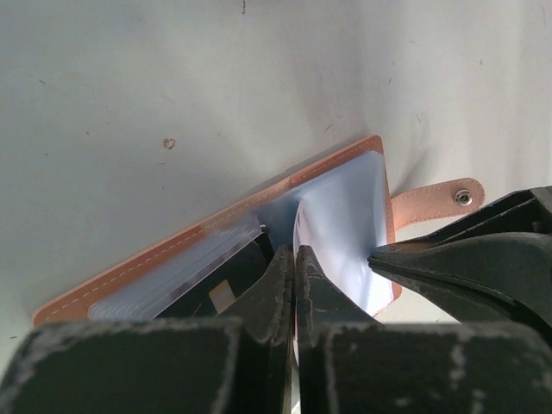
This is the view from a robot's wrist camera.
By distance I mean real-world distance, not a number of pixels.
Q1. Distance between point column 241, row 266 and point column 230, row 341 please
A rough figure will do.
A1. 11 centimetres

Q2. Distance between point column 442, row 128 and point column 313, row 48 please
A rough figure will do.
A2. 11 centimetres

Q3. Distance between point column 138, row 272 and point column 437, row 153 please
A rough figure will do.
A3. 18 centimetres

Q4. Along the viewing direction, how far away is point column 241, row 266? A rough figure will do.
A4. 14 centimetres

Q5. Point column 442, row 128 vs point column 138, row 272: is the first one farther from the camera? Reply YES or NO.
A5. YES

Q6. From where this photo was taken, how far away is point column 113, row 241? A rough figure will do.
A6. 12 centimetres

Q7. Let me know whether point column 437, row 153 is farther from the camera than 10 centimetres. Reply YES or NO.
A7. YES

